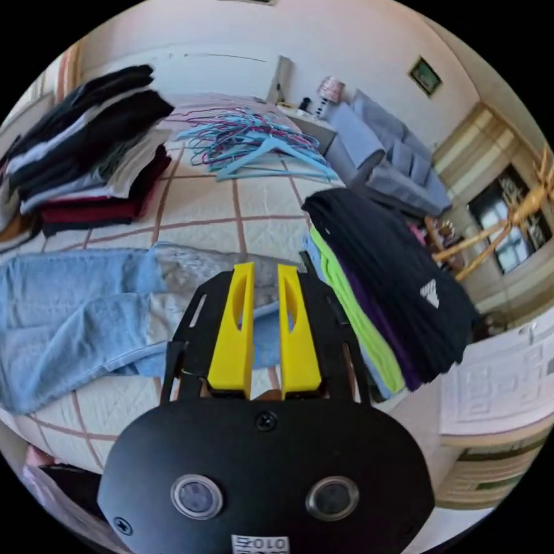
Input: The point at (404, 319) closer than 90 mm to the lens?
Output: No.
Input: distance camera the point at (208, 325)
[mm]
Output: Roughly 77 mm.
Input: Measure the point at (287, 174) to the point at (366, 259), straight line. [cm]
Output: Roughly 46.9 cm.
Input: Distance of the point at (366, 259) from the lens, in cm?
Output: Roughly 23.6 cm.
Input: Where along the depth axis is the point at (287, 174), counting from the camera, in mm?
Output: Roughly 559 mm.
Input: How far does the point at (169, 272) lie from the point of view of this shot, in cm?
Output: Roughly 27.5 cm.
